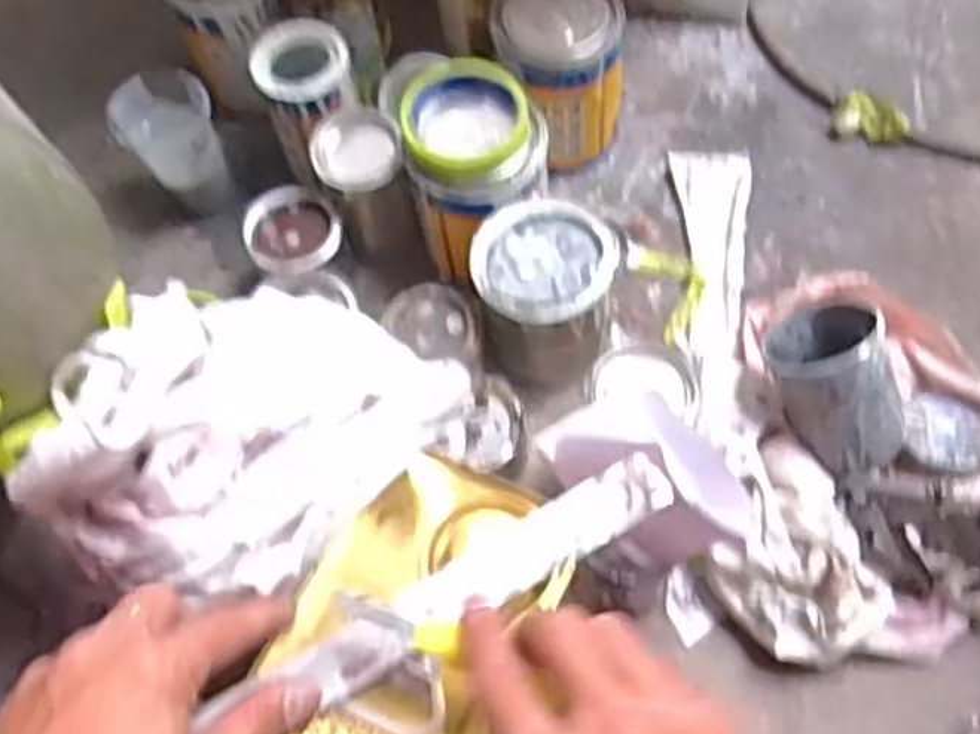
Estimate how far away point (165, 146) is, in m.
0.80
